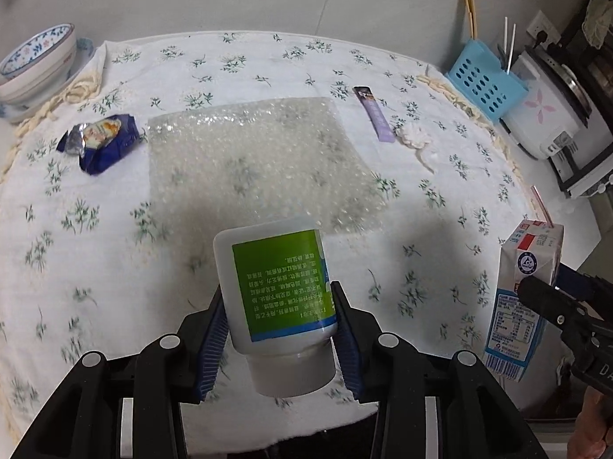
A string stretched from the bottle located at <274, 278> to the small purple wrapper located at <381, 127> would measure 12.1 in.
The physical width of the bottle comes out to 1.5 in.
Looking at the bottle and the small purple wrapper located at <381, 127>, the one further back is the small purple wrapper.
